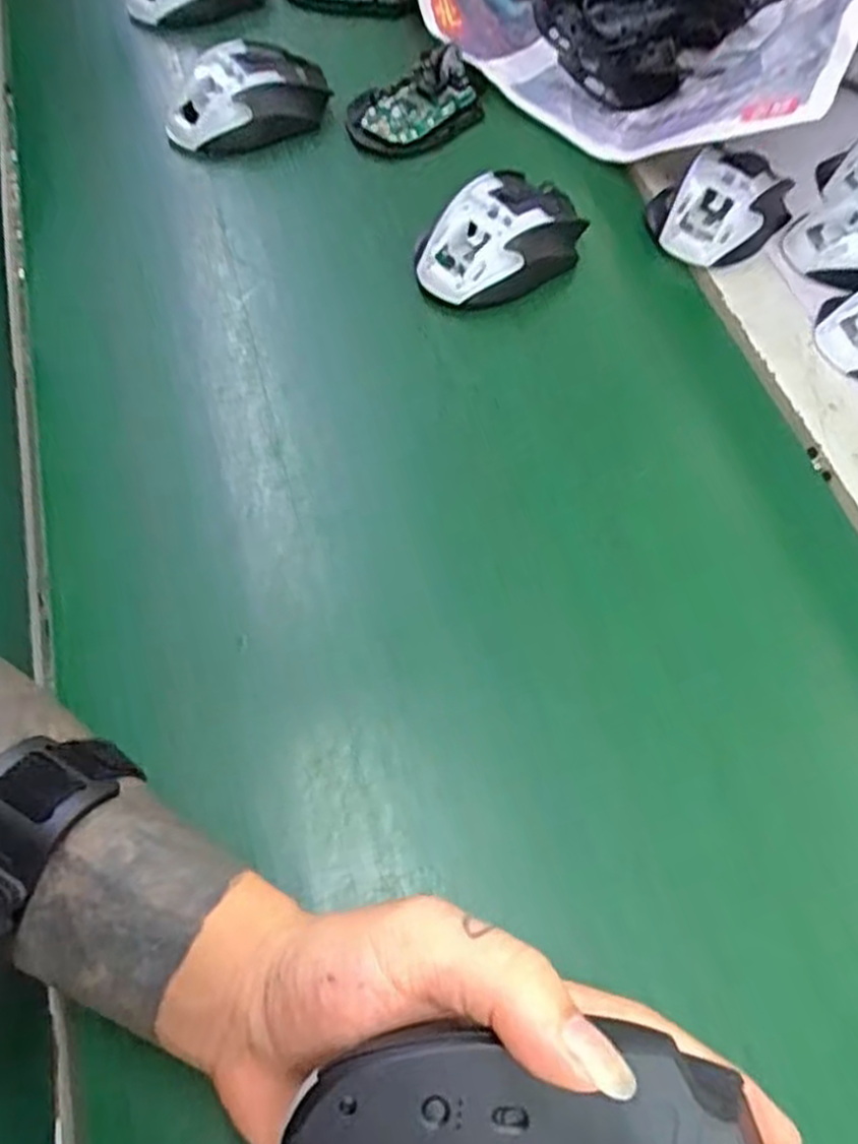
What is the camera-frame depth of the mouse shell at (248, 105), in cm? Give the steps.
Edge pixels: (165, 132), (330, 88)
Physical span across the view ≈ 11.5 cm
Apparent span = √((330 - 165)² + (132 - 88)²) = 171 px
Focal length ≈ 810 px
Distance from the camera = focal length · physical span / apparent span = 810 · 11.5 / 171 = 54.5 cm
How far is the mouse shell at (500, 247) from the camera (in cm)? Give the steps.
Edge pixels: (415, 256), (578, 256)
Physical span across the view ≈ 9.9 cm
Apparent span = 578 - 415 = 163 px
Distance from the camera = focal length · physical span / apparent span = 810 · 9.9 / 163 = 49.2 cm
